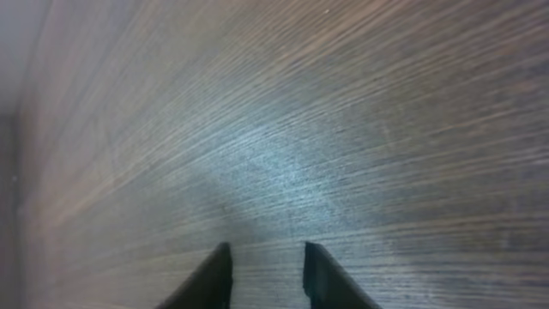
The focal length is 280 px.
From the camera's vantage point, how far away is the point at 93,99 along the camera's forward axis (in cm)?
34.9

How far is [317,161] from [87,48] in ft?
1.247

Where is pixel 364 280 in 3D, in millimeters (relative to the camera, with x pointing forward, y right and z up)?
(122, 41, -56)

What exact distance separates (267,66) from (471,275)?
0.438 feet

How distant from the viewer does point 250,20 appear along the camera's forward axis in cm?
16.9

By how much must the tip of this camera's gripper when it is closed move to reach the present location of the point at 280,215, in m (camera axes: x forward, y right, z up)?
(0.057, 0.005, 0.001)

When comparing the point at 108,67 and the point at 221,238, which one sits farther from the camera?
the point at 108,67

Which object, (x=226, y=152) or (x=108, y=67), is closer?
(x=226, y=152)

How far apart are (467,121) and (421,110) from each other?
16mm

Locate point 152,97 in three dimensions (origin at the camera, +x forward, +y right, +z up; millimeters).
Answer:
(248, -107, 50)

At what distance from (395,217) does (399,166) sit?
0.068ft

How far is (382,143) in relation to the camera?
0.118 metres

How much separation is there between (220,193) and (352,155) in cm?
9.5

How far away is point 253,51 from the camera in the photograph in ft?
0.547

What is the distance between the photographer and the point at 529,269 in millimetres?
88

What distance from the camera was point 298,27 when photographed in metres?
0.145

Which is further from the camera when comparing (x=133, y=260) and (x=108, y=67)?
(x=108, y=67)

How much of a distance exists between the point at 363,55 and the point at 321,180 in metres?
0.061

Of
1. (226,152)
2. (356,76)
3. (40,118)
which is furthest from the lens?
(40,118)

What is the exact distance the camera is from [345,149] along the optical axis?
0.421 feet

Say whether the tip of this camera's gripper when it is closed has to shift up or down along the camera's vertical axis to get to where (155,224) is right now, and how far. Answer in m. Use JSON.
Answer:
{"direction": "down", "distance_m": 0.027}

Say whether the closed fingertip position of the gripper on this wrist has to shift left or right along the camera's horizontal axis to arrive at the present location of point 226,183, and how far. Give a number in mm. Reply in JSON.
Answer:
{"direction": "left", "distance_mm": 29}

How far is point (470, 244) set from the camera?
97 millimetres

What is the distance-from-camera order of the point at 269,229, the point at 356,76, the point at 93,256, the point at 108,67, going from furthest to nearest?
the point at 93,256, the point at 108,67, the point at 269,229, the point at 356,76

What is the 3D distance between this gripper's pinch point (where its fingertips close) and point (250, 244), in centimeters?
7.6

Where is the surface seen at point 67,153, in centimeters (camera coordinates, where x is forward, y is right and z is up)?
(42.1, -31.2, 0.1)

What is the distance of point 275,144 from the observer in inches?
6.11
